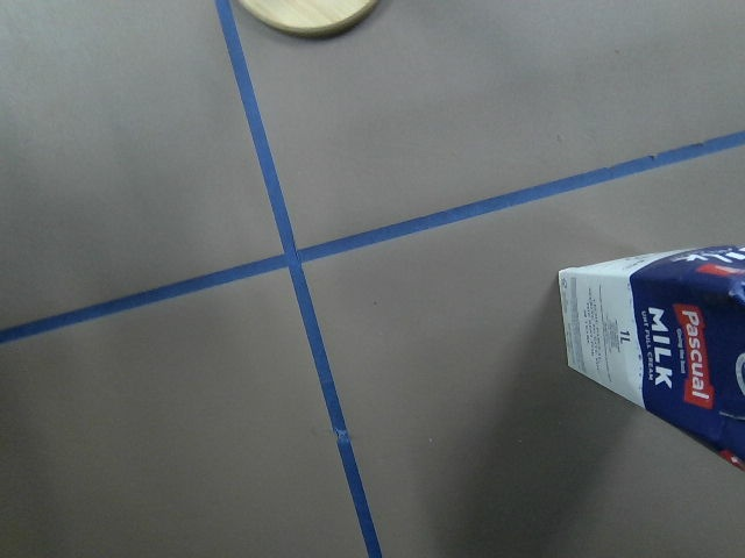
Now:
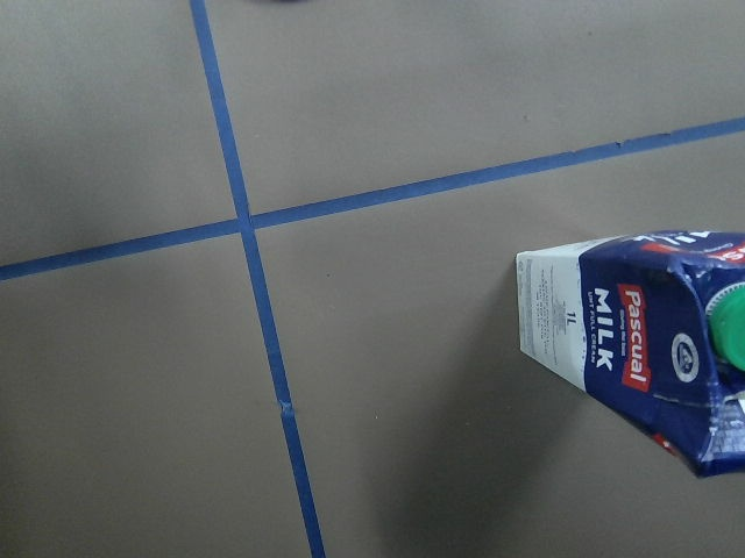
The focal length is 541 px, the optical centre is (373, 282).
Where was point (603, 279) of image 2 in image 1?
[657, 299]
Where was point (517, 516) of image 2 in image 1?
[575, 530]
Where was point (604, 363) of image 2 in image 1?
[663, 380]
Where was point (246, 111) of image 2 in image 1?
[287, 150]
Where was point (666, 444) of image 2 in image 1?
[734, 460]
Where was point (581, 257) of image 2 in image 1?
[632, 277]
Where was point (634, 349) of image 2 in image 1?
[695, 367]
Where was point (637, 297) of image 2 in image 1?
[695, 316]
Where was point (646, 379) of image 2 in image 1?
[709, 396]
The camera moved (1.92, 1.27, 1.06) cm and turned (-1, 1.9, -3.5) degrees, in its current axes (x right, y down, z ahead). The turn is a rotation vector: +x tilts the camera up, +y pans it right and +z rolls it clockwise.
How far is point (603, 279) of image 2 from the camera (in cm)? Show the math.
Match in image 1: (657, 299)
Lens distortion: small
Without the rotation = (657, 299) rotated by (1, -1.9, 3.5) degrees = (633, 306)
Disparity in x = 633 − 603 = 30 px
Pixels from centre = 633 − 373 = 260 px
Depth = (focal length × move right − pixels from centre × move ahead) / disparity = (541 × 1.92 − 260 × 1.06) / 30 = (1038.72 − 275.6) / 30 = 763.12 / 30 = 25.4 cm
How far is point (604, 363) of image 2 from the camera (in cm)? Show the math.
Match in image 1: (663, 380)
Lens distortion: small
Without the rotation = (663, 380) rotated by (1, -1.9, 3.5) degrees = (633, 385)
Disparity in x = 633 − 604 = 29 px
Pixels from centre = 633 − 373 = 260 px
Depth = (focal length × move right − pixels from centre × move ahead) / disparity = (541 × 1.92 − 260 × 1.06) / 29 = (1038.72 − 275.6) / 29 = 763.12 / 29 = 26.3 cm
